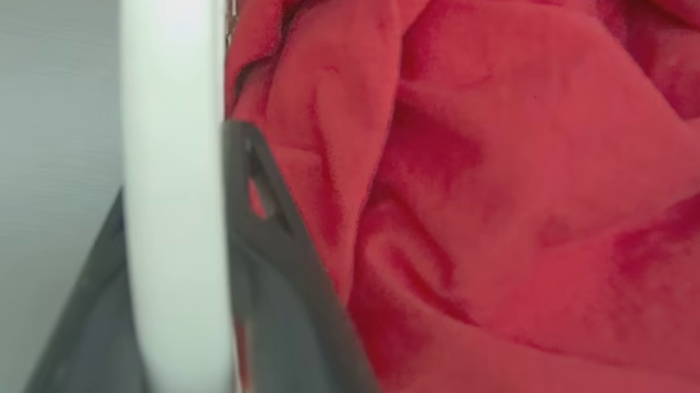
**What is the depth value of pixel (44, 207)?
(a) 30.7 cm
(b) 21.4 cm**
(a)

**What's the distance to the red cloth located at (528, 170) from the camera position?
(a) 15.6 cm
(b) 8.0 cm**
(a)

**Looking at this photo, what's the depth of pixel (54, 140)?
(a) 14.0 cm
(b) 30.6 cm
(c) 6.4 cm
(d) 2.9 cm**
(b)

**Of pixel (82, 194) and pixel (465, 50), which one is farther from the camera?
(a) pixel (465, 50)
(b) pixel (82, 194)**
(b)

**Work out how far the red cloth located at (528, 170) is from pixel (465, 50).
(a) 2.2 cm
(b) 3.3 cm**
(b)

**Depth estimate for pixel (345, 14), please.
(a) 14.7 cm
(b) 10.5 cm**
(a)

